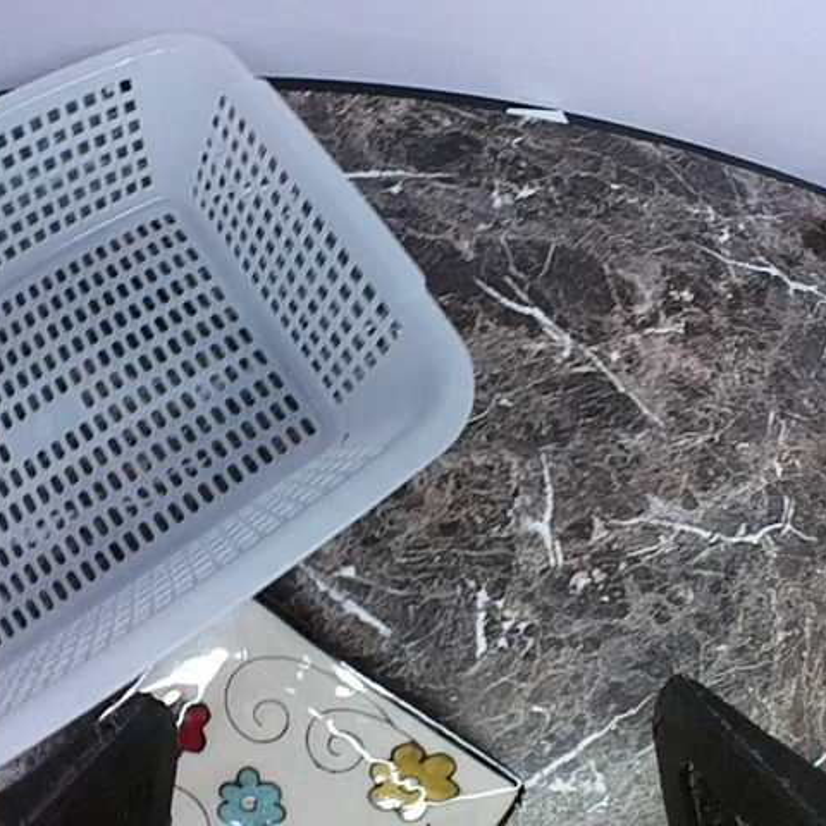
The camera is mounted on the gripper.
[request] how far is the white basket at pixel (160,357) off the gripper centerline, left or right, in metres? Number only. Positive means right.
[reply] -0.140
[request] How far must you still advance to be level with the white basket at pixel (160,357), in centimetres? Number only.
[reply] 23.5
